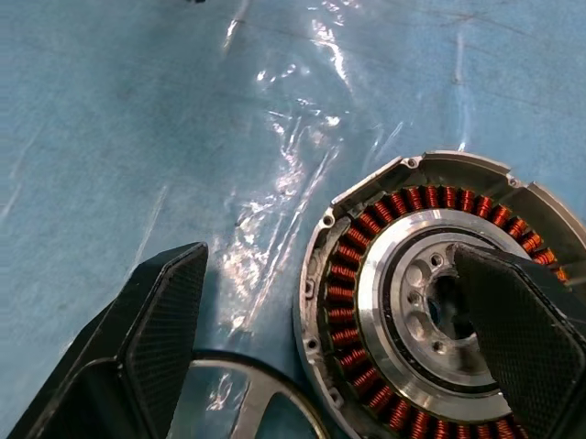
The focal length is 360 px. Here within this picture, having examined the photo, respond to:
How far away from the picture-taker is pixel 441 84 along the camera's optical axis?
6.85 inches

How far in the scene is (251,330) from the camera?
0.383 ft

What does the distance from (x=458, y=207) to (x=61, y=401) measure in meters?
0.11

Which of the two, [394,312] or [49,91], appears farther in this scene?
[49,91]

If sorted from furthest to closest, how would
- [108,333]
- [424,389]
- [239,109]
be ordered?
[239,109]
[424,389]
[108,333]

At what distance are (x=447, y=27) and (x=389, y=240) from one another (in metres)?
0.14

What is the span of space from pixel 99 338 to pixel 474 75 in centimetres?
19.3

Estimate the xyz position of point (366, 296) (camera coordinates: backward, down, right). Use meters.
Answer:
(-0.106, 0.022, 0.021)

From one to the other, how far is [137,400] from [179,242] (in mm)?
73

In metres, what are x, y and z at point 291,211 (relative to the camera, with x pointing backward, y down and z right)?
(-0.134, -0.003, -0.001)

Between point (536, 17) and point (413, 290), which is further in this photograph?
point (536, 17)

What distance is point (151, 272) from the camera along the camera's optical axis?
7.4cm

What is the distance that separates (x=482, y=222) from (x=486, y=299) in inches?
1.26

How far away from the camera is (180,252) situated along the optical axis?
8.6cm

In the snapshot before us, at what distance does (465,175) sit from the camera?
114 mm

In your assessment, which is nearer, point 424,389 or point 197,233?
point 424,389

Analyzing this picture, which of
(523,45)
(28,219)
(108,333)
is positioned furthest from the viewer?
(523,45)

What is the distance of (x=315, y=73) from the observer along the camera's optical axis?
0.16 m

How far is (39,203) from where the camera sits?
0.409 ft

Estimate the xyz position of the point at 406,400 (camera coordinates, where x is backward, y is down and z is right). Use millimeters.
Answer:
(-97, 48, 30)

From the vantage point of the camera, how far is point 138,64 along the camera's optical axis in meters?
0.15

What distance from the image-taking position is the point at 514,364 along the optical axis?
2.97 inches
